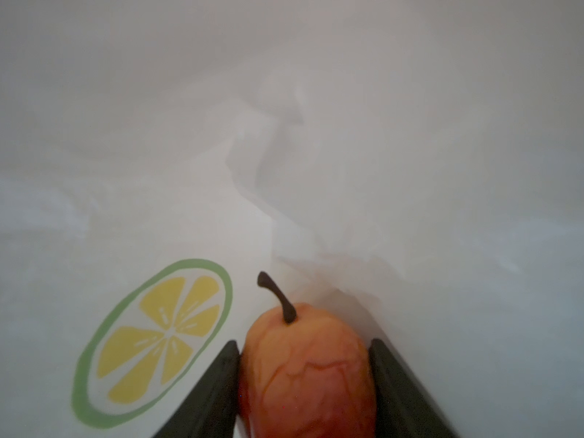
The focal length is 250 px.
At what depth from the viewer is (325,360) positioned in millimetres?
76

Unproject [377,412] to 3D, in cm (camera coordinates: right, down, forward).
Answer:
(2.7, 5.7, 7.7)

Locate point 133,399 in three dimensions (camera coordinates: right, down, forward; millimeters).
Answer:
(-89, 95, 146)

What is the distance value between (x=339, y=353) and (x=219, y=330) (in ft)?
0.36

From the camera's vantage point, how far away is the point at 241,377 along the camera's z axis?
0.09 m

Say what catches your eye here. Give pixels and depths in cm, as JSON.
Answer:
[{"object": "orange-red fruit", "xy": [307, 375], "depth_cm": 7.4}]

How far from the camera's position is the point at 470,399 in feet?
0.25

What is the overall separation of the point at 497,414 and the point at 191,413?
3.39 inches

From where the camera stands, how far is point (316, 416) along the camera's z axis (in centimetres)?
7.0

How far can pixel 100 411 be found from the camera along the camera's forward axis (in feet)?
0.46

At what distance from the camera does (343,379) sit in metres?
0.07

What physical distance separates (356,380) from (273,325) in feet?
0.10

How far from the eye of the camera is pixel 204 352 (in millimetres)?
161

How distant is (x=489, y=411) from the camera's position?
72 millimetres

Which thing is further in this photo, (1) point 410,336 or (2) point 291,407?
(1) point 410,336
